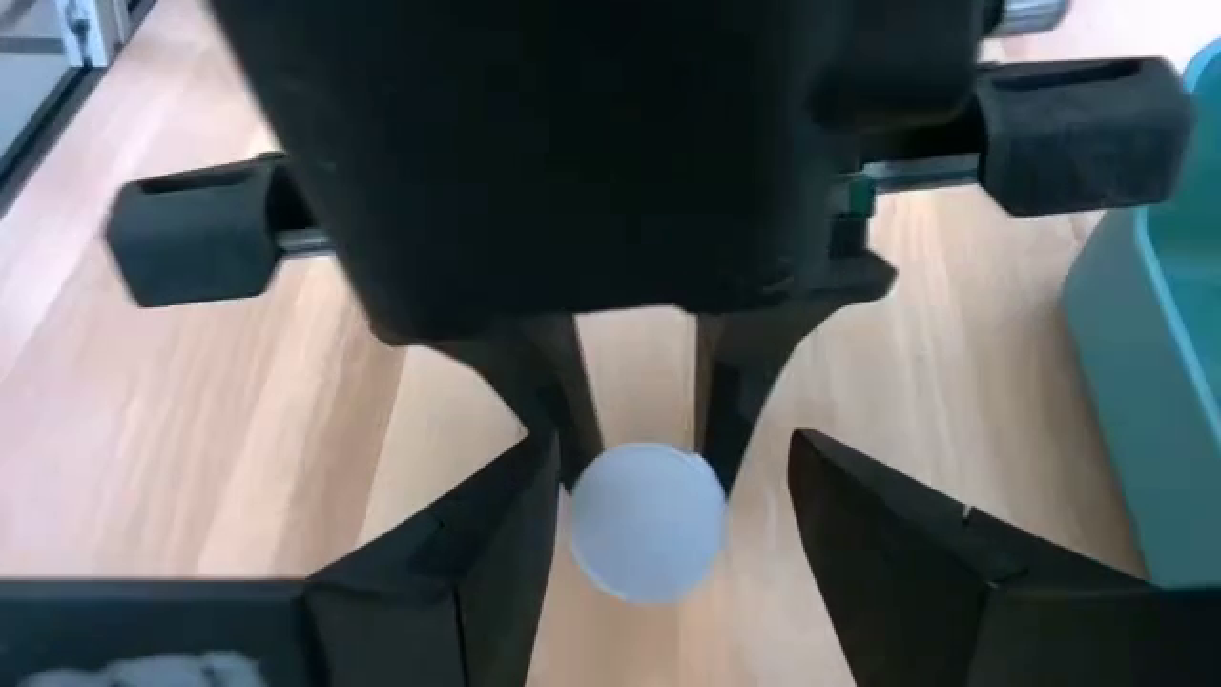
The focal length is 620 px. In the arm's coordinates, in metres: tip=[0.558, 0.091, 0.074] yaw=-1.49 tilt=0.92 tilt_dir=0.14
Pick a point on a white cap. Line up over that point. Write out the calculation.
White cap: at (645, 516)
Going straight down, the gripper lands at: (673, 450)
Gap right in the image ≈ -0.005 m
Gap up in the image ≈ -0.013 m
Image right, in the arm's axes = (cos(yaw), sin(yaw)) = (cos(-1.49), sin(-1.49)) = (0.081, -0.997)
Image up, in the arm's axes = (-sin(yaw), cos(yaw)) = (0.997, 0.081)
Move = gap right · image right + gap up · image up = -0.005 · (0.081, -0.997) + (-0.013) · (0.997, 0.081) = (-0.013, 0.004) m
New position = tip + move = (0.558, 0.091) + (-0.013, 0.004) = (0.545, 0.095) m
Length of the move = √((-0.013)² + 0.004²) = 0.014 m
Lined up before the move (within 0.02 m)? 0.014 < 0.02, so yes
